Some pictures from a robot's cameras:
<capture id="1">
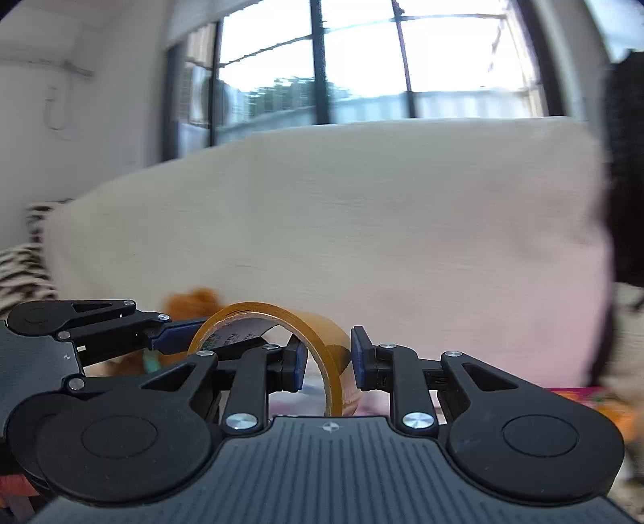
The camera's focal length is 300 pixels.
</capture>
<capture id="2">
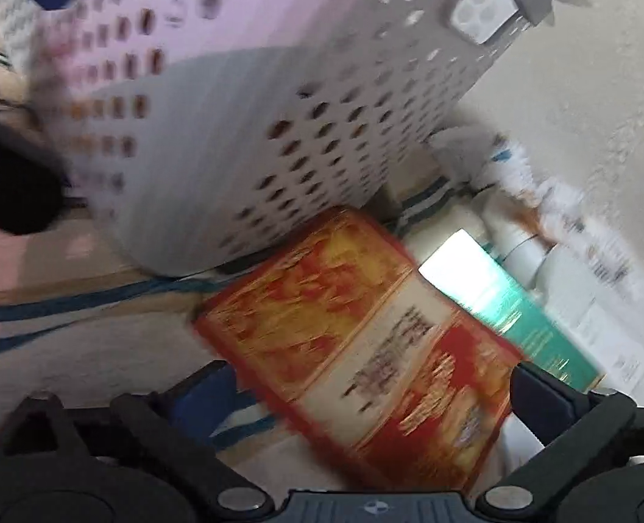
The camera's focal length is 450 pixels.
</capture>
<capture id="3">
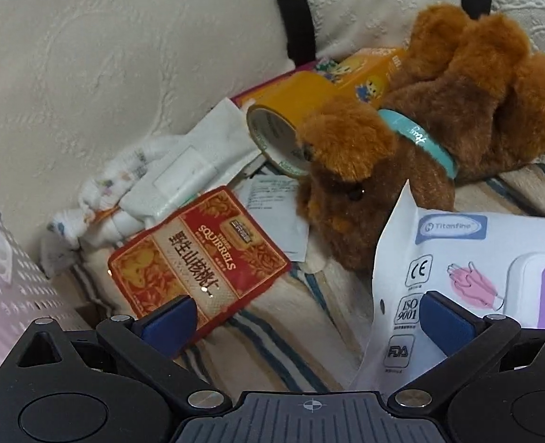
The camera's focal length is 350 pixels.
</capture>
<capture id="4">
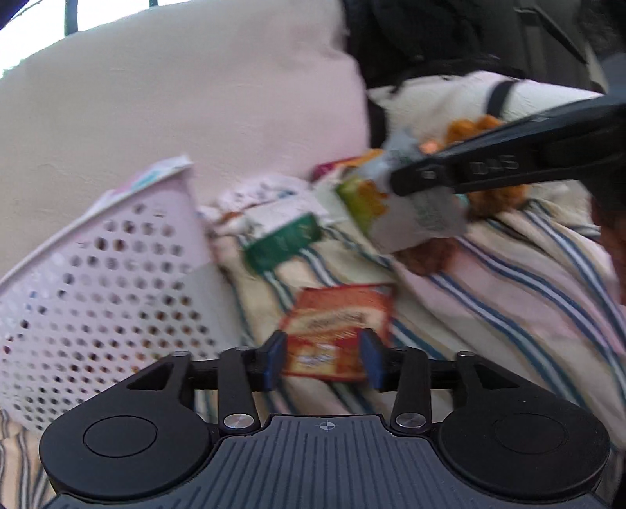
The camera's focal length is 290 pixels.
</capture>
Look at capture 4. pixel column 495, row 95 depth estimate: 32 centimetres
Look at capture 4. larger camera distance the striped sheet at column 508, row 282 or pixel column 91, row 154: pixel column 91, row 154
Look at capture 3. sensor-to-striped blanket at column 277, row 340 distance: 22 centimetres
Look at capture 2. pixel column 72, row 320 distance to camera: 14 centimetres
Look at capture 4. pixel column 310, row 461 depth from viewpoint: 5 centimetres
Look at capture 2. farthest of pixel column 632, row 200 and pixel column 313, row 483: pixel column 632, row 200
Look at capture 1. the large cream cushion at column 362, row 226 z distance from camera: 43 centimetres
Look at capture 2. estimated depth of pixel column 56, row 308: 13 centimetres
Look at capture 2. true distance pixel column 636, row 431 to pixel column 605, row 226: 22 centimetres
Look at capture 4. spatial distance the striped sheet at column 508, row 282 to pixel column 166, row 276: 26 centimetres
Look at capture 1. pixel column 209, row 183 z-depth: 55 centimetres
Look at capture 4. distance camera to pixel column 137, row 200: 14 centimetres
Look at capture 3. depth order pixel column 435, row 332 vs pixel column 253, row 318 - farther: pixel column 253, row 318
